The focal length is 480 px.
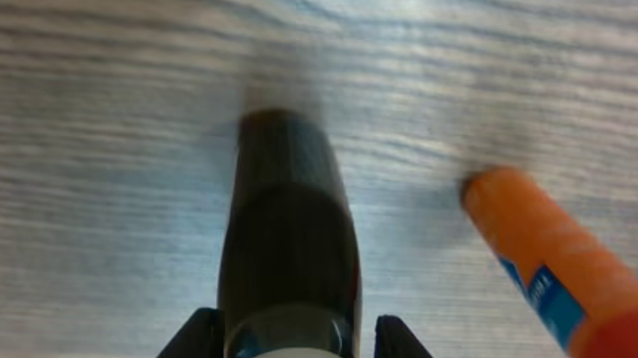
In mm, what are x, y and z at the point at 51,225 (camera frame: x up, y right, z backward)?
(-17, -96, -168)

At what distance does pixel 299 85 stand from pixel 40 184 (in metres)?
0.095

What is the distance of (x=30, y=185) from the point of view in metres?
0.160

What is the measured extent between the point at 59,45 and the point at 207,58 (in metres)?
0.044

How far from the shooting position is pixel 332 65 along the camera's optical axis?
0.154 metres

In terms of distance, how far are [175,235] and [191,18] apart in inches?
3.13

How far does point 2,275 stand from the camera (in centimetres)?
17.5

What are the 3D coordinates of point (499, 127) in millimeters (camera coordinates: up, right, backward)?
(18, 64, -173)

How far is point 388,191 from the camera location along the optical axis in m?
0.180

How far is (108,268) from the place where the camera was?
0.590 feet

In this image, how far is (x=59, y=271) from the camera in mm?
178

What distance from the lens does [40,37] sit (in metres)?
0.138

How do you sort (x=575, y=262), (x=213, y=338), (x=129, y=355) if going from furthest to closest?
(x=129, y=355), (x=575, y=262), (x=213, y=338)

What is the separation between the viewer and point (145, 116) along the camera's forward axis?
0.504ft

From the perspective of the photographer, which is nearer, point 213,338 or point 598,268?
point 213,338

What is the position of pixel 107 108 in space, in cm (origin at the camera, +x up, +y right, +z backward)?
(2.3, -6.8, -15.1)

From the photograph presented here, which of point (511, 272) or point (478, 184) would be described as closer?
point (511, 272)

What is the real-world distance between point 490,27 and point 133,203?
13.4cm

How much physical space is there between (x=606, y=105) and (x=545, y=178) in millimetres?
33

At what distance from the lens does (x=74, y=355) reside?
19.9 centimetres

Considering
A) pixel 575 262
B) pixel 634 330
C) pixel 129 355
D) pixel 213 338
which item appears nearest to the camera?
pixel 213 338

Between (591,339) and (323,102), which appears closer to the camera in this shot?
(591,339)

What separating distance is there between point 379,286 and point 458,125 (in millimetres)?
74
